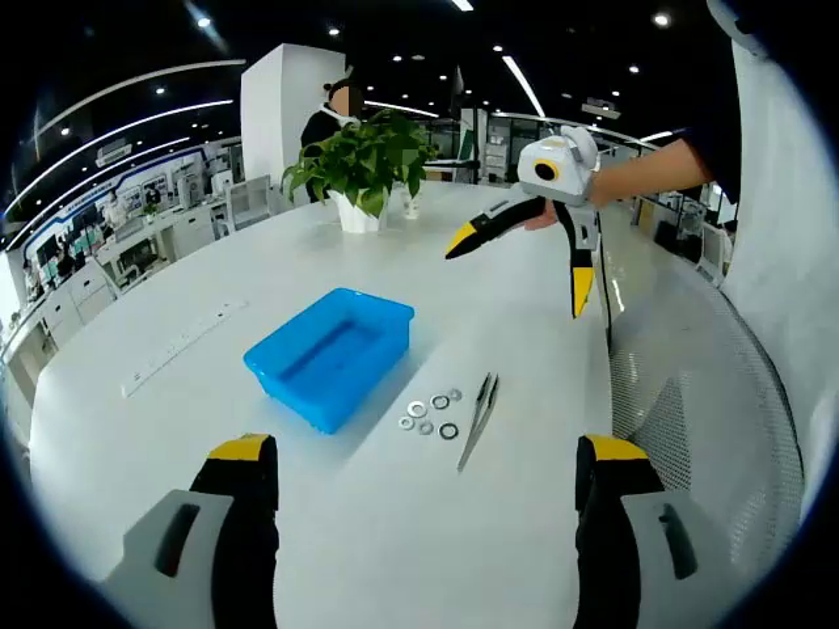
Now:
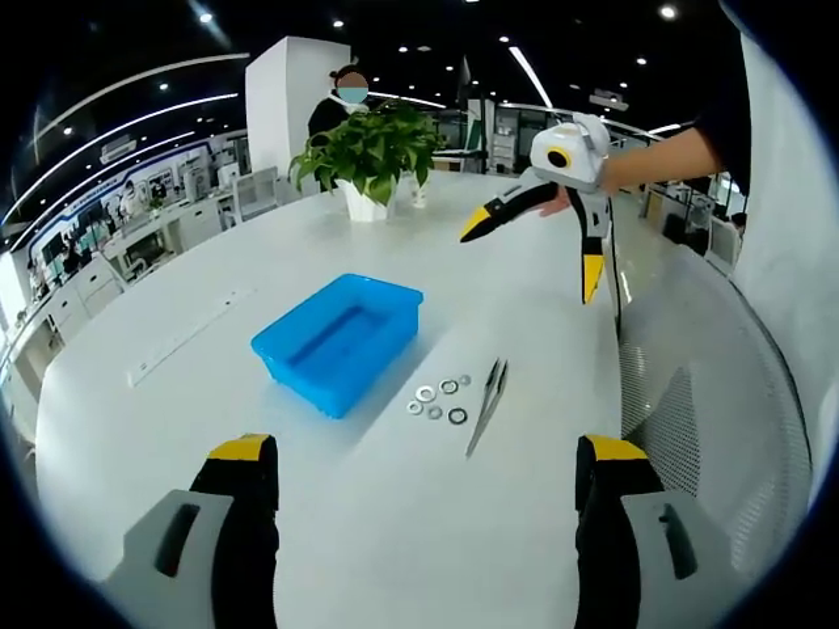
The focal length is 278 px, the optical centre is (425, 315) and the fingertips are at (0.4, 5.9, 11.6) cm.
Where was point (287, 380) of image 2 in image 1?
[280, 395]
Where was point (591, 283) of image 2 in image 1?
[581, 297]
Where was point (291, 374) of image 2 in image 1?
[283, 389]
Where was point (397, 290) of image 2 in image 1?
[389, 305]
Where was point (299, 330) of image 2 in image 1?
[291, 345]
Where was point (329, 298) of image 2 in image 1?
[321, 312]
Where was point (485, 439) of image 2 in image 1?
[476, 453]
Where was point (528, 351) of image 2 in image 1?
[518, 367]
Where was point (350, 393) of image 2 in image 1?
[342, 409]
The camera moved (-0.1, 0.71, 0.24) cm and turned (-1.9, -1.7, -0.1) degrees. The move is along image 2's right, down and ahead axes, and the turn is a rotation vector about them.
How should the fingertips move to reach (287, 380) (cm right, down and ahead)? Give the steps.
In image 1: (280, 395)
Lens distortion: too large to triangulate
Depth by eye ≈ 23.8 cm
Right of the camera ≈ -13.2 cm
Down from the camera ≈ 6.3 cm
From the fingertips = (right, down, depth) - fingertips = (-13.2, 6.3, 23.8) - (0.4, 5.9, 11.6) = (-13.6, 0.4, 12.2) cm
Is that point where the fingertips would close? no
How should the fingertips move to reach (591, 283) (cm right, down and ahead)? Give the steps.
In image 1: (581, 297)
Lens distortion: too large to triangulate
Depth by eye ≈ 25.4 cm
Right of the camera ≈ 17.6 cm
Down from the camera ≈ -3.4 cm
From the fingertips = (right, down, depth) - fingertips = (17.6, -3.4, 25.4) - (0.4, 5.9, 11.6) = (17.2, -9.3, 13.8) cm
Is that point where the fingertips would close? no
